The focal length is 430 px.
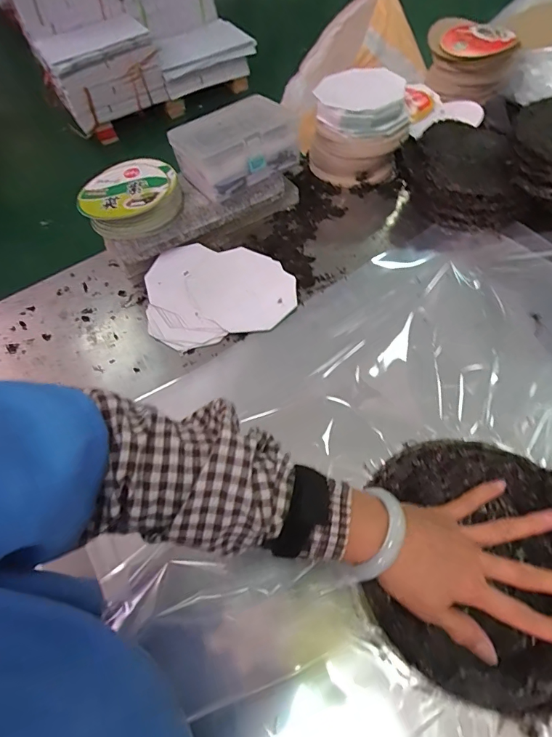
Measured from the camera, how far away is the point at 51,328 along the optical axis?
65.8cm

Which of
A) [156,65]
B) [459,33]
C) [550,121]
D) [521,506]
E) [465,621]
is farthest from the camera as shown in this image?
[156,65]

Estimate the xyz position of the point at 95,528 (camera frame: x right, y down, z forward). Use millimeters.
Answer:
(-124, 110, 295)

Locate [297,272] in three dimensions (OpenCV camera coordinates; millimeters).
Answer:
(34, -151, 672)

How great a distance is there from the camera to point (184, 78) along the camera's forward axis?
6.623 feet

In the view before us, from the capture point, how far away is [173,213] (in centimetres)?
62.6

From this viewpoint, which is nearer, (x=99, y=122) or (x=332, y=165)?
(x=332, y=165)

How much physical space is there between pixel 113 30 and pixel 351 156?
199.3 cm

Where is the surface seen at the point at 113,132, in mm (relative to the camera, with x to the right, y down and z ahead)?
(-818, -1187, 2158)

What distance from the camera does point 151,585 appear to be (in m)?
0.441

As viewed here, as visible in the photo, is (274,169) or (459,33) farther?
(459,33)

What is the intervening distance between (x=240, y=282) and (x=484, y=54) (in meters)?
0.635

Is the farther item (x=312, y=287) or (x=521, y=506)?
(x=312, y=287)

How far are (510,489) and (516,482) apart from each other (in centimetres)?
1.2

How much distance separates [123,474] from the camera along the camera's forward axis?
0.282 meters

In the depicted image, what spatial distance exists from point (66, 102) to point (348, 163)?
1902 millimetres

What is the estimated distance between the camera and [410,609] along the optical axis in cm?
33.3

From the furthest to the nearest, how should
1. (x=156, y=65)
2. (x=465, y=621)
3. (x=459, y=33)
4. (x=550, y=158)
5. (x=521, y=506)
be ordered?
1. (x=156, y=65)
2. (x=459, y=33)
3. (x=550, y=158)
4. (x=521, y=506)
5. (x=465, y=621)

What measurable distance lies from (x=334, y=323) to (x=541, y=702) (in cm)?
43.6

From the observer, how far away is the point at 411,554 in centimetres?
32.3

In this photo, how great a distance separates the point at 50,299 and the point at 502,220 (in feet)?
2.380

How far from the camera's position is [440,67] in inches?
32.10

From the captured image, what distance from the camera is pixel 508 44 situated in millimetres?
775
